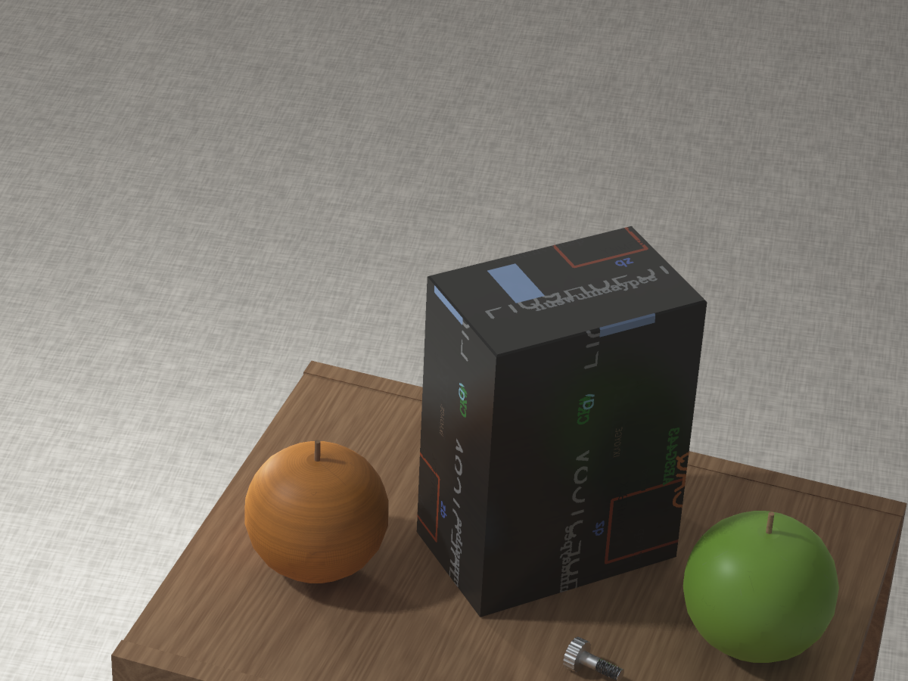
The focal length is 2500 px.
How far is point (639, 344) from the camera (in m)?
1.051
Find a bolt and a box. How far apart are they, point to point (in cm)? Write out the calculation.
Bolt: pixel (584, 657), depth ≈ 106.8 cm
Box: pixel (556, 417), depth ≈ 105.2 cm
Gap across the image ≈ 10.4 cm
Depth gap = 106.8 - 105.2 = 1.6 cm
Total distance = √(gap across the image² + depth gap²) = √(10.4² + 1.6²) = 10.5 cm
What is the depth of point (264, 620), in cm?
109.3
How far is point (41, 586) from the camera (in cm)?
186.7
